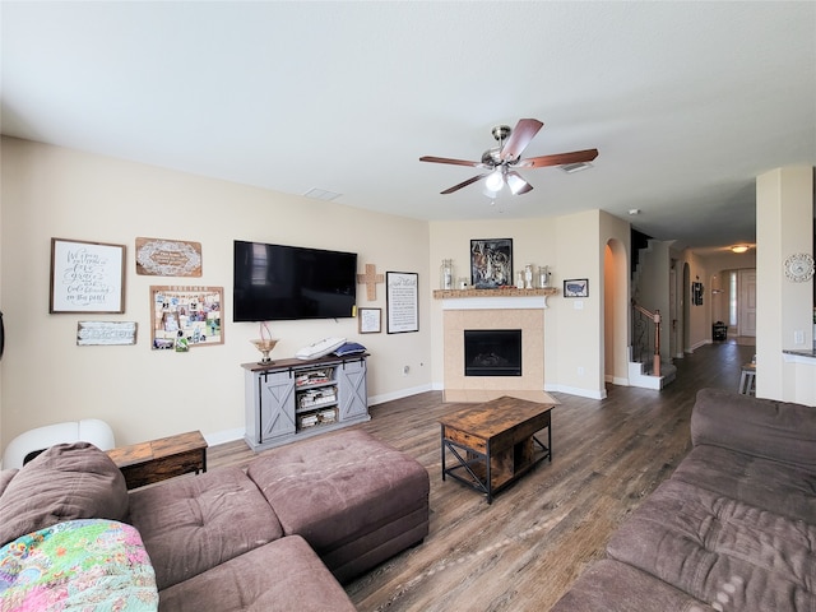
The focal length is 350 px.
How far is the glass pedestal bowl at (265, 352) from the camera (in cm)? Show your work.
Opposite edges: (251, 340), (278, 340)
Real span ~ 27.2 cm
Span in the image = 278 - 251 = 27 px
Depth = focal length * real span / span in the image = 350 * 27.2 / 27 = 352.6 cm
